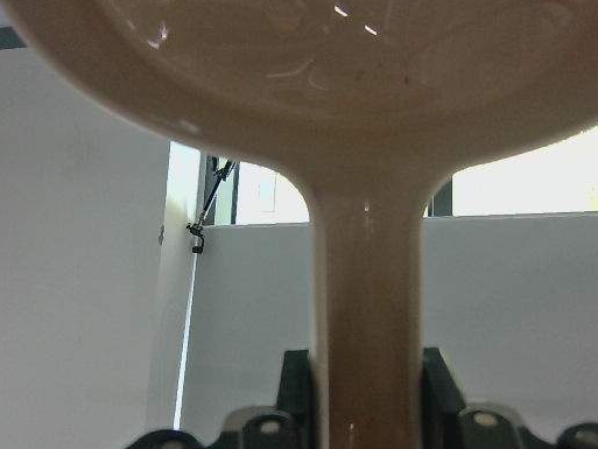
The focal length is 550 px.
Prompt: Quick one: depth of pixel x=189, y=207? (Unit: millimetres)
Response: 1766 millimetres.

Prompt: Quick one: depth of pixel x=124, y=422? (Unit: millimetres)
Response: 1521 millimetres.

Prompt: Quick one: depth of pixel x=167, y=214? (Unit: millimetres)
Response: 1645 millimetres.

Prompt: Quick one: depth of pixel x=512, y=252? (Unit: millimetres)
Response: 1476 millimetres.

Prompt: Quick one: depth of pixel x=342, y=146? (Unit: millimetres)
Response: 155 millimetres.

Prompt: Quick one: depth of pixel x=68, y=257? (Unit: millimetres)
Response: 1693 millimetres.

